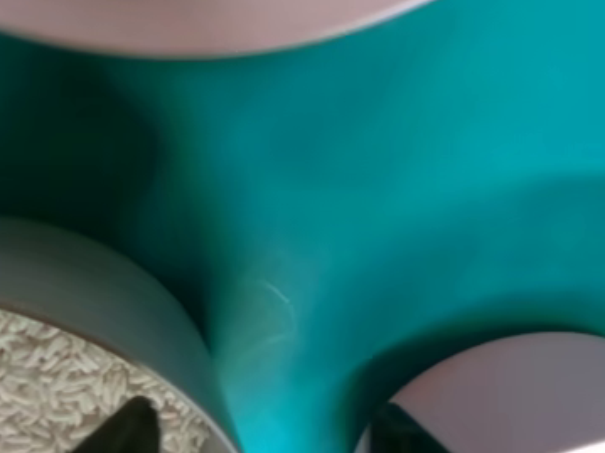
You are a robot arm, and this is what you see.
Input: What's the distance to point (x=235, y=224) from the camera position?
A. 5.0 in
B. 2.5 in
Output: A. 5.0 in
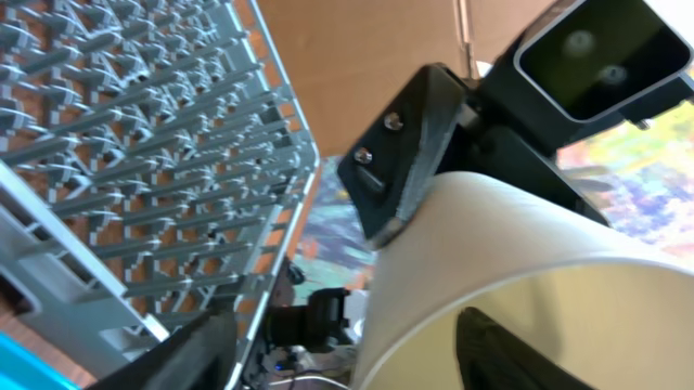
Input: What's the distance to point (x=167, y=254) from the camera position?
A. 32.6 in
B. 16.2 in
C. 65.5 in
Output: B. 16.2 in
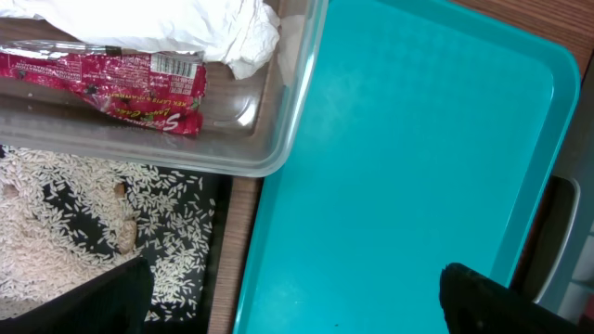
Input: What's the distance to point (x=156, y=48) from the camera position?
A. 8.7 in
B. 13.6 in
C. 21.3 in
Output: A. 8.7 in
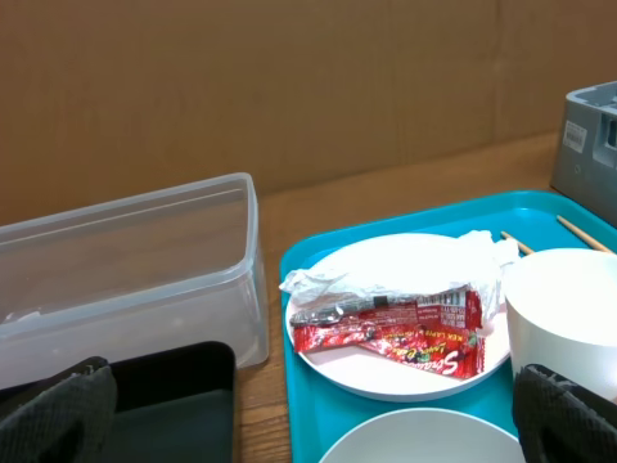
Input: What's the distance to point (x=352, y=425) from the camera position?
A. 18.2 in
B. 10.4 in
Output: B. 10.4 in
